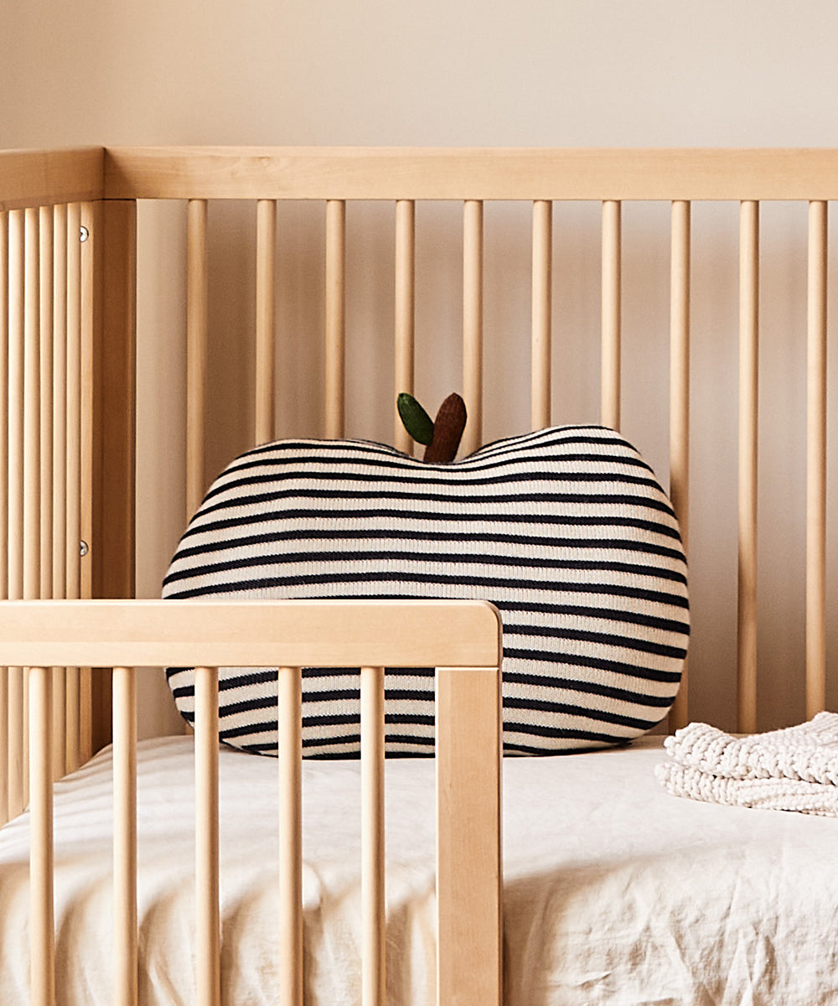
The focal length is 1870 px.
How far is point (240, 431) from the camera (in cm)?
206.7
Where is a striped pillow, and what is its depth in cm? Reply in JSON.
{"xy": [457, 543], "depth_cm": 173.7}
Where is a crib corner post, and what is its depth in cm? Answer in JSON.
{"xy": [114, 421], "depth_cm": 188.0}
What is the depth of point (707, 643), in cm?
207.0
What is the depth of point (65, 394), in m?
1.76
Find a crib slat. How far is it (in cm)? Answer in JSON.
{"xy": [18, 497], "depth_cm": 162.1}
